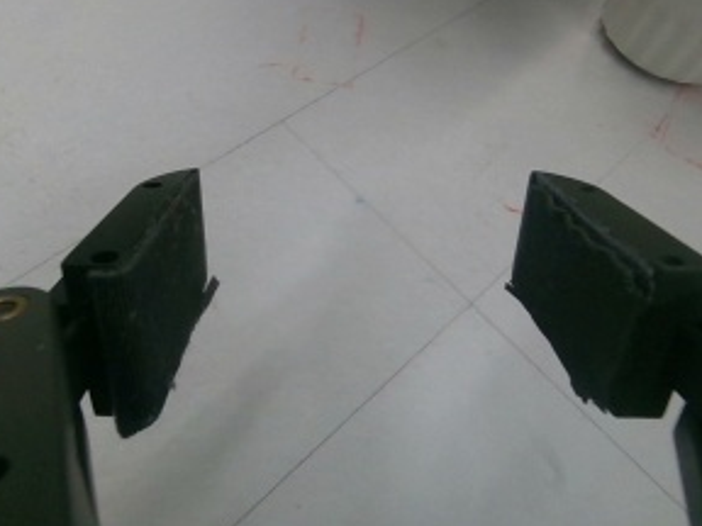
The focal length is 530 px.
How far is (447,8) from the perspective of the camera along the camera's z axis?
0.232 m

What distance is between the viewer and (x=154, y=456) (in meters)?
0.134

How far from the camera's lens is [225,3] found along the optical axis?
21.6cm

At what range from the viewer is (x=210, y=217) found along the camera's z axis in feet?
0.554

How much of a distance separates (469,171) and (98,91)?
0.450 feet

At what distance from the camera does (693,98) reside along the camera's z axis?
22.7 centimetres

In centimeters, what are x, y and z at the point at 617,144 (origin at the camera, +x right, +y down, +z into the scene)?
(10.3, -4.6, 20.9)

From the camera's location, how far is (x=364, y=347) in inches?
6.17

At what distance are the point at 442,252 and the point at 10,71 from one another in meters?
0.167

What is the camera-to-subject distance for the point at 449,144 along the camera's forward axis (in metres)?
0.198

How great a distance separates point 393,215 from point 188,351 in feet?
0.262

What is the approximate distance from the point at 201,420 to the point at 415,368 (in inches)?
2.44

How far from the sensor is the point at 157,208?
90 mm

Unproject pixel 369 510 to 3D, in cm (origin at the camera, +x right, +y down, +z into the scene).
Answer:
(0.5, 6.3, 13.6)

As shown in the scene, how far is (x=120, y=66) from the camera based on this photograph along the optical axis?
0.632ft

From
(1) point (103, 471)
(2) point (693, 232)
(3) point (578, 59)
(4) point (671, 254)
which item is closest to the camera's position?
(4) point (671, 254)

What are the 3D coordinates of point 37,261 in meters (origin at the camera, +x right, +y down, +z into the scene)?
(-0.094, 0.000, 0.153)

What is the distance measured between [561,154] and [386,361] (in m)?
0.109

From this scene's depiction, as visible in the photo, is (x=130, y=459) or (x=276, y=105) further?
(x=276, y=105)

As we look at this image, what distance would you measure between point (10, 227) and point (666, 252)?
169mm

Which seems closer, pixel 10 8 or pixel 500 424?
pixel 500 424

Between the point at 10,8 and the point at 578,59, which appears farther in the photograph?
the point at 578,59

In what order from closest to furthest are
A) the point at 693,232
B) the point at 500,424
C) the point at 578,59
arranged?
1. the point at 500,424
2. the point at 693,232
3. the point at 578,59
